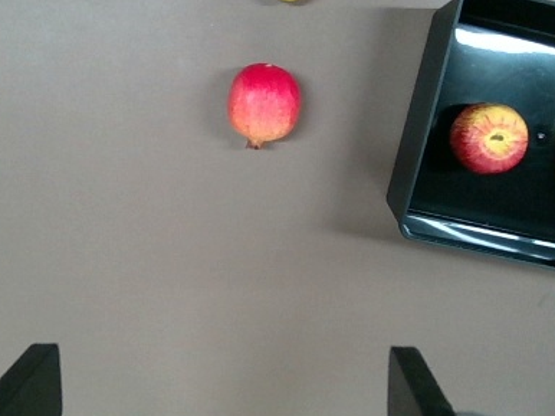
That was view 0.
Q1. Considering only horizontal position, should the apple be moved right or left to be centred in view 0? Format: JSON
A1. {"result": "left"}

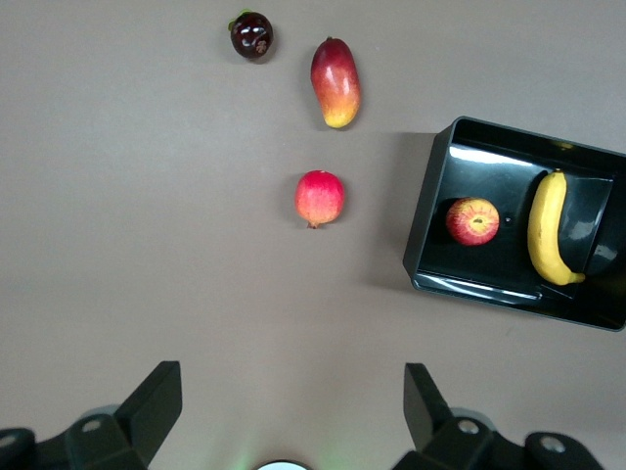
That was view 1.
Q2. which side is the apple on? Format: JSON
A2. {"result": "right"}

